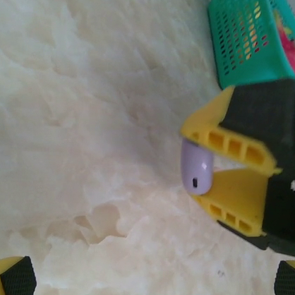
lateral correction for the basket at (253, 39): right
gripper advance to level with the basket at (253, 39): 37 cm
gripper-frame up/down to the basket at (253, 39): up by 7 cm
